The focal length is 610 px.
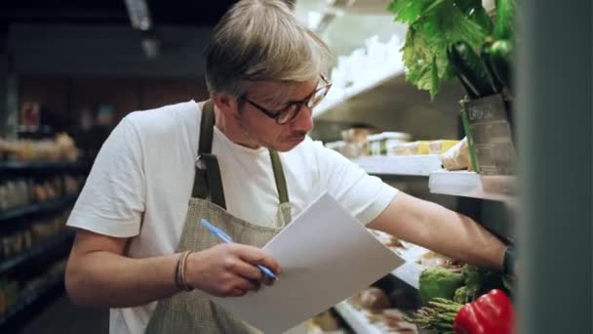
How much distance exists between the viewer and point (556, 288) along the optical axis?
1.82 ft

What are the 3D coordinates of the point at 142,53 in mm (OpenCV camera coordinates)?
(-2386, -1765, 9523)

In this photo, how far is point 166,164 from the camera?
1479mm

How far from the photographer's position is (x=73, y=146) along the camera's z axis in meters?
8.19

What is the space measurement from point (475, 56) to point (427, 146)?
2.34 feet

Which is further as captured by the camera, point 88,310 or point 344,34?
point 88,310

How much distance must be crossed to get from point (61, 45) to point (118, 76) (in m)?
0.97

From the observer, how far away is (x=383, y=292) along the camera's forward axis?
2.42 meters

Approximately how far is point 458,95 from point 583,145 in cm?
122

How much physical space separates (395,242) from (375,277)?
0.81m

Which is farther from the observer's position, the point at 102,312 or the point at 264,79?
the point at 102,312

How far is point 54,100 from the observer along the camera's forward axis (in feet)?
30.5

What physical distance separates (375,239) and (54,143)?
6.96 meters

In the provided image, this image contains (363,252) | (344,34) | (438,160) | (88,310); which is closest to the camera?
(363,252)

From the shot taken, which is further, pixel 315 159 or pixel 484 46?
pixel 315 159

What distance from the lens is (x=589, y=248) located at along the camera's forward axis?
1.84 ft

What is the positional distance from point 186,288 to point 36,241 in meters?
5.77

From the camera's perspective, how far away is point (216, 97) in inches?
58.6

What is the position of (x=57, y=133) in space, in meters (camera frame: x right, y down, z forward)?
(-3.15, -0.44, 8.06)

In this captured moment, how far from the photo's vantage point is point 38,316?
633 cm

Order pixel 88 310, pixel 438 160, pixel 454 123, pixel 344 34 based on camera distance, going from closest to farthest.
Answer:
pixel 438 160 → pixel 454 123 → pixel 344 34 → pixel 88 310

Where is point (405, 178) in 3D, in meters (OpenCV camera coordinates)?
(0.38, 0.04, 2.15)

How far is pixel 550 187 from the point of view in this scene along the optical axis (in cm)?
55
